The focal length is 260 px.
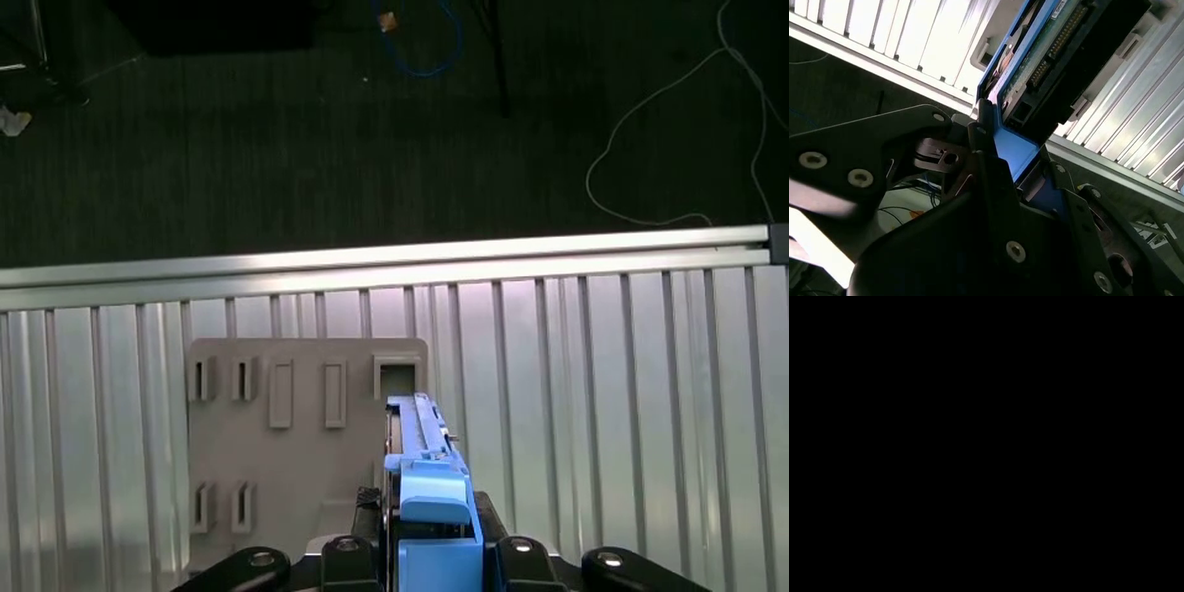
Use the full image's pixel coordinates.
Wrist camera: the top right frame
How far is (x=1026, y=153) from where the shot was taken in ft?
0.433

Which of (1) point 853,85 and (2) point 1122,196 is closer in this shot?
(1) point 853,85

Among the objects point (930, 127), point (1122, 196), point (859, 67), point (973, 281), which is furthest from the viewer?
point (1122, 196)

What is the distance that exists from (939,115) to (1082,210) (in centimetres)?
7.0

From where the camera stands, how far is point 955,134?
11.6 cm

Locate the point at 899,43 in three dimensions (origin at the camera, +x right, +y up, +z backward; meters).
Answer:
(-0.135, 0.163, -0.398)

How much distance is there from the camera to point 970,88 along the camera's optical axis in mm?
432

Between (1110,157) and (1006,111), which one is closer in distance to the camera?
(1006,111)

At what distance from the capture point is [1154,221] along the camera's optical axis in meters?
1.633

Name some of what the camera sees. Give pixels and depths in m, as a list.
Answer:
- disk [1056,44]: 0.112 m

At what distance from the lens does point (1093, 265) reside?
2.95 inches

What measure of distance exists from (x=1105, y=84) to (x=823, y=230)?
437 millimetres

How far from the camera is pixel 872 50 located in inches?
15.91

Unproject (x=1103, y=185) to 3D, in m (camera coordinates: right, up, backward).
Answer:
(0.705, -0.227, -1.542)

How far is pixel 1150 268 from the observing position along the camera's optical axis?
0.291 ft

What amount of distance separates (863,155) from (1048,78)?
8.3cm

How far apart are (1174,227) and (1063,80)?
2.067 metres

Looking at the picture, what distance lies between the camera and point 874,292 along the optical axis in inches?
2.02
